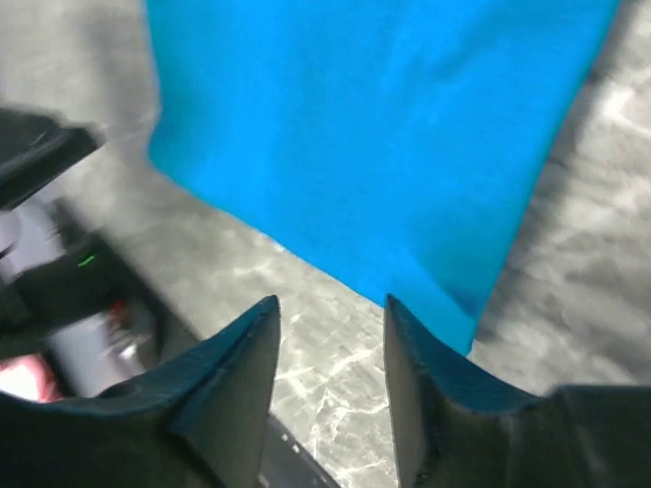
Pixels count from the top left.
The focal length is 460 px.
> Is the surface at (319, 251) less than 10 centimetres from the camera?
nope
> Is the surface at (638, 25) less than 7 centimetres from the camera?
nope
> Is the surface at (425, 371) less than 7 centimetres from the camera?
nope
> Is the surface at (568, 159) less than 20 centimetres from the camera?
yep
> Is the surface at (595, 47) less than 8 centimetres from the camera?
nope
> Is the surface at (166, 437) less than 3 centimetres from the camera?
nope
> So how far is the surface at (568, 159) from the surface at (166, 437)? Answer in centimeters. No need to be exact. Say it as you would aloud.
thirteen centimetres
> Looking at this photo, what's the depth of the surface at (504, 341)? Answer in centimeters. No need to be exact. Say it as you would aloud.
seventeen centimetres
